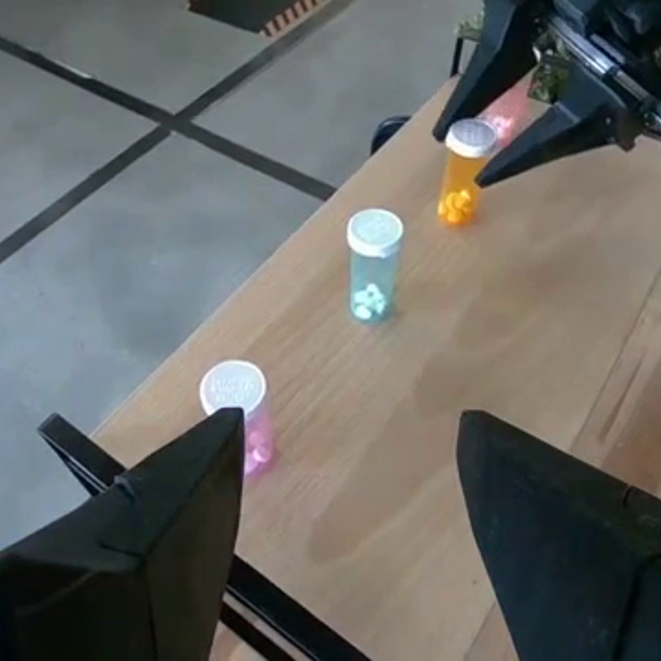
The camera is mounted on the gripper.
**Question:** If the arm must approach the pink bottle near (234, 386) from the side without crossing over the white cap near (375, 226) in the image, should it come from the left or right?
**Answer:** left

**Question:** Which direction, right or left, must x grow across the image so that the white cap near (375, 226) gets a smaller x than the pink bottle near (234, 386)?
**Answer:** left

